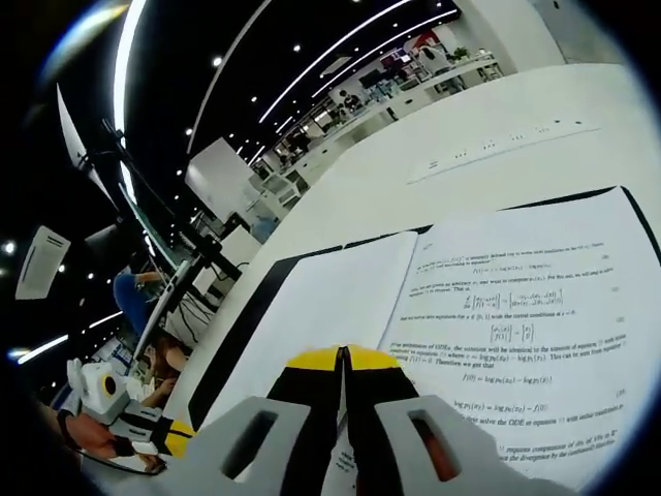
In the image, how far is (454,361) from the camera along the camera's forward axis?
0.092 meters

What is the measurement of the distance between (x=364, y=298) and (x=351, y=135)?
2.815m

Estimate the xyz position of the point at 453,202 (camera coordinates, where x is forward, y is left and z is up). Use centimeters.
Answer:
(19.8, -11.8, 5.2)

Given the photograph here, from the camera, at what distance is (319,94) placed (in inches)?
186.29

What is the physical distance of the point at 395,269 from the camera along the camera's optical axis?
0.587 feet

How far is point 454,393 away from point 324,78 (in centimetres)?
656.0

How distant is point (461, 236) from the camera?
5.90 inches

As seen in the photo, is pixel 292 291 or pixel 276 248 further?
pixel 276 248

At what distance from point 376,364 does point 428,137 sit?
449 millimetres

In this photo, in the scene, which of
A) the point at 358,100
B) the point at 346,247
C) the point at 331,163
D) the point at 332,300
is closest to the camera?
the point at 332,300

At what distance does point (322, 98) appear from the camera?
4796mm

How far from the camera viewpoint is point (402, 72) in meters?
2.907

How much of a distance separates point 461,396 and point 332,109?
6.022 meters

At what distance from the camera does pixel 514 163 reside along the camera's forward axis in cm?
16.5

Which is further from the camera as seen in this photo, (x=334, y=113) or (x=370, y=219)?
(x=334, y=113)

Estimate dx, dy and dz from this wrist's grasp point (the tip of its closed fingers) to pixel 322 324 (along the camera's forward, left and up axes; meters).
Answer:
(0.066, 0.019, -0.004)

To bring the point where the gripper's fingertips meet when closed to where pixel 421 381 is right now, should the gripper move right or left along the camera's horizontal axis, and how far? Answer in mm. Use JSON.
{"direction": "right", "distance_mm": 41}

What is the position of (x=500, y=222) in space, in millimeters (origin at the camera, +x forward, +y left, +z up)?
(129, -120, 22)

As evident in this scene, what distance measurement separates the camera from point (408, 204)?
25.5 centimetres

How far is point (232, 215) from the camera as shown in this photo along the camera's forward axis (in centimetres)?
399.0

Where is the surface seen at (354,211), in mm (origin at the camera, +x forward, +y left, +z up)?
(349, -26, 67)

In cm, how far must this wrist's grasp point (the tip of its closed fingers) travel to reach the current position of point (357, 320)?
4.3

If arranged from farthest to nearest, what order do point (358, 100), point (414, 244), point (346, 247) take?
point (358, 100) > point (346, 247) > point (414, 244)

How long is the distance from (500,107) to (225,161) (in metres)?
4.813

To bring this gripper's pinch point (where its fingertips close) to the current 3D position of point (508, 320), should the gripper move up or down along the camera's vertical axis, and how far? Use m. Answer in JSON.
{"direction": "up", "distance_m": 0.026}

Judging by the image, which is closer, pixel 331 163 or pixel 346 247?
pixel 346 247

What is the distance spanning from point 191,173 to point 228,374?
4.855 m
